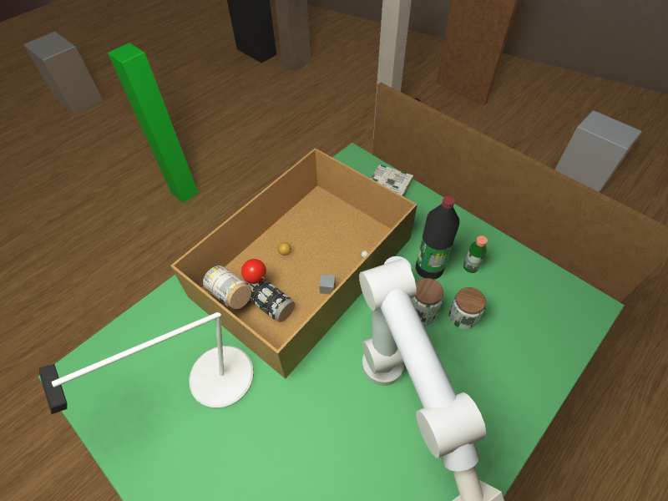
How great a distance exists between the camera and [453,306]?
1.222 metres

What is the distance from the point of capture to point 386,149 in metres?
1.851

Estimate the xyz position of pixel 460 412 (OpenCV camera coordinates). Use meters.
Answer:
(0.220, 0.282, 0.772)

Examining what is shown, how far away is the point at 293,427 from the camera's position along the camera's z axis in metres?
1.110

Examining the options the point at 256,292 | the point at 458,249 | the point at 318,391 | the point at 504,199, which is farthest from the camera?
the point at 504,199

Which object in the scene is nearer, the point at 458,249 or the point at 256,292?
the point at 256,292

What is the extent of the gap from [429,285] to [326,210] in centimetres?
49.6

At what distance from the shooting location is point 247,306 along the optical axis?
1311 millimetres

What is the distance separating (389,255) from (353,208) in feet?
0.842

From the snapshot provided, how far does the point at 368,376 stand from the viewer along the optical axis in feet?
3.791

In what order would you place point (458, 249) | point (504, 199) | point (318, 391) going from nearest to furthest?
point (318, 391), point (458, 249), point (504, 199)

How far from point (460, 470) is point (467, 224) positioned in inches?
34.66

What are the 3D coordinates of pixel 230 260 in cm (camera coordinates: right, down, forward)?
(-32.6, 3.0, 140.2)

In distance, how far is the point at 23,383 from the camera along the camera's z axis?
6.934 feet

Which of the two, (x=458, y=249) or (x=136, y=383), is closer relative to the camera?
(x=136, y=383)

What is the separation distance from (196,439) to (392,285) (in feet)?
2.102

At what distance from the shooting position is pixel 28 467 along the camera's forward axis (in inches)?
74.71

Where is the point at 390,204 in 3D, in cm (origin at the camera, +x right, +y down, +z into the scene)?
(17.6, -14.5, 138.7)

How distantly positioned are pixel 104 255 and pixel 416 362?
2.271m

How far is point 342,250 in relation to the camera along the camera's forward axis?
1.425 meters

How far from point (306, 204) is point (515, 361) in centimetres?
81.8

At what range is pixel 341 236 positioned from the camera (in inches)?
57.35
